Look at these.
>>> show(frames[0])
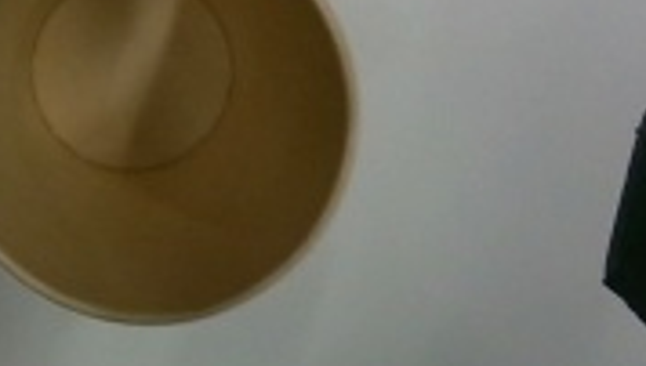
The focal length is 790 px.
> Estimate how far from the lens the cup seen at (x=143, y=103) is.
Estimated at 0.205 metres.
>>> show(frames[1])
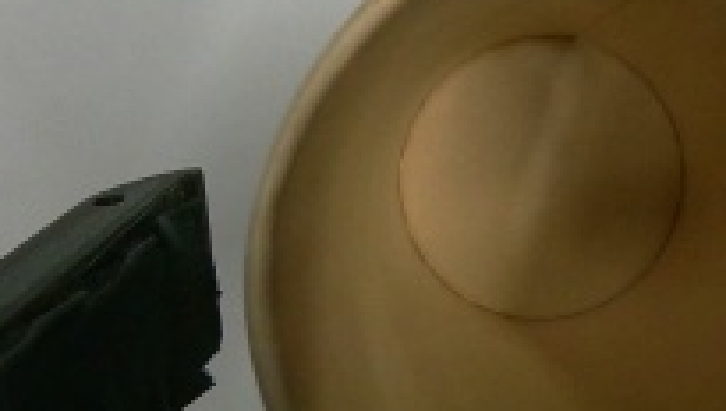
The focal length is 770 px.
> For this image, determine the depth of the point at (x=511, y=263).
Its depth is about 0.144 metres.
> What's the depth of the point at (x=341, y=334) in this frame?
Looks like 0.091 metres.
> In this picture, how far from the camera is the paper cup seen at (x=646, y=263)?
0.139 metres.
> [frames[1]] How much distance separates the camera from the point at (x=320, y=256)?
I'd estimate 0.085 metres.
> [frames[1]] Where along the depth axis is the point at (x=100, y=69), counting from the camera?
Close to 0.147 metres.
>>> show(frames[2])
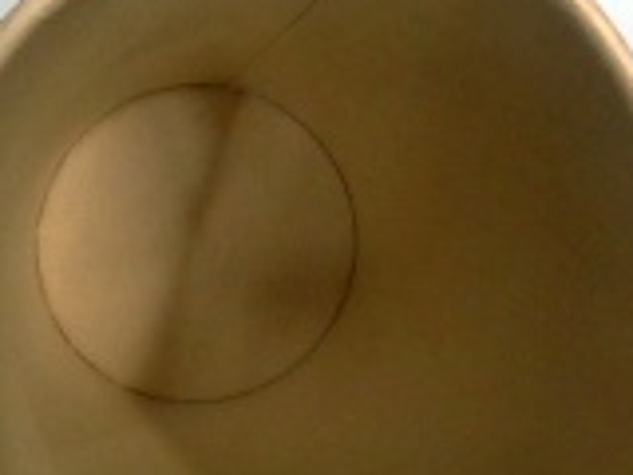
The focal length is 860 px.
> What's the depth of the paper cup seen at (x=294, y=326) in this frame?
I'd estimate 0.138 metres.
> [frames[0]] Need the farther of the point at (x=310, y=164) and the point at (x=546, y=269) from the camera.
The point at (x=546, y=269) is the more distant one.
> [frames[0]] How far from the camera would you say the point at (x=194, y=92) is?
0.208 metres or so.
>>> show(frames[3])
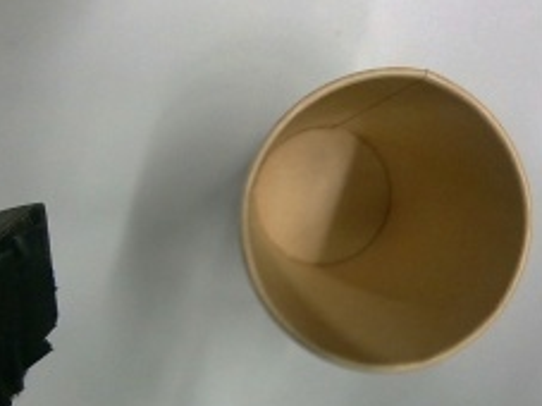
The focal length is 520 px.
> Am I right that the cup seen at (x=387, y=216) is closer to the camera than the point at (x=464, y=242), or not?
no
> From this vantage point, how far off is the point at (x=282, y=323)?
Close to 0.123 metres.
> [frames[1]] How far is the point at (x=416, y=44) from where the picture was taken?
Roughly 0.087 metres.
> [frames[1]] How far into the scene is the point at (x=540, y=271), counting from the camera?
0.143 metres or so.
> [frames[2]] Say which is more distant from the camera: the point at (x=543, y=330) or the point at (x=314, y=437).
The point at (x=314, y=437), it's more distant.
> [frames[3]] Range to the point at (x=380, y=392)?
Depth: 0.219 metres.
